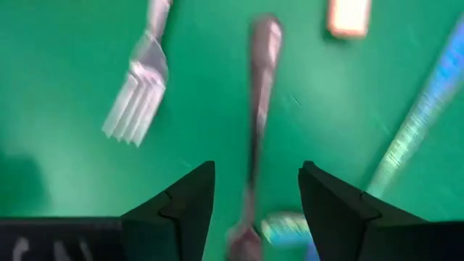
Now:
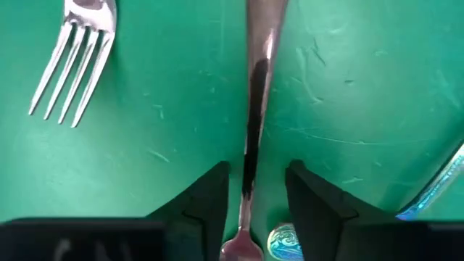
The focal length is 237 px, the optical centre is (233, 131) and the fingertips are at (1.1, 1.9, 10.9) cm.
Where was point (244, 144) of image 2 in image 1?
[246, 156]
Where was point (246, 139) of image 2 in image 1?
[247, 152]
